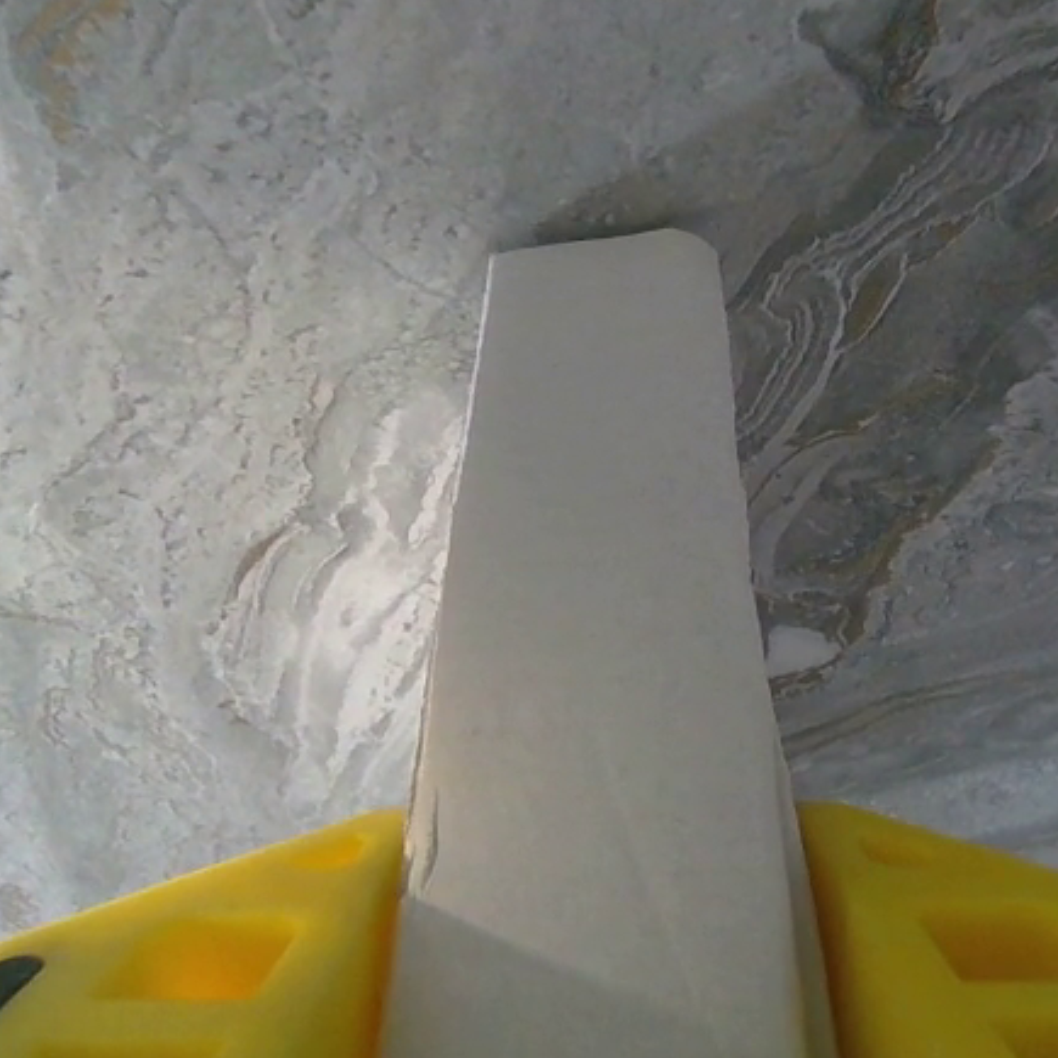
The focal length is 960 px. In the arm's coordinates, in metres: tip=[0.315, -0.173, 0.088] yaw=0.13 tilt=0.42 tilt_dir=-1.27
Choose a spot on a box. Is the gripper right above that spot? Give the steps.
Box: at (601, 643)
Going straight down, the gripper lands at: (563, 348)
Offset right in the image ≈ 0.001 m
Offset up in the image ≈ 0.017 m, after correcting for the viewing angle (in raw pixels, the point is below the landing spot)
Image right, in the arm's axes = (cos(yaw), sin(yaw)) = (cos(0.13), sin(0.13)) = (0.992, 0.130)
Image up, in the arm's axes = (-sin(yaw), cos(yaw)) = (-0.130, 0.992)
Move = offset right × image right + offset up × image up = 0.001 × (0.992, 0.130) + 0.017 × (-0.130, 0.992) = (-0.001, 0.017) m
Target = tip + move = (0.315, -0.173) + (-0.001, 0.017) = (0.314, -0.156) m
Length of the move = √((-0.001)² + 0.017²) = 0.017 m
Lined up (within 0.02 m)? 0.017 < 0.02, so yes
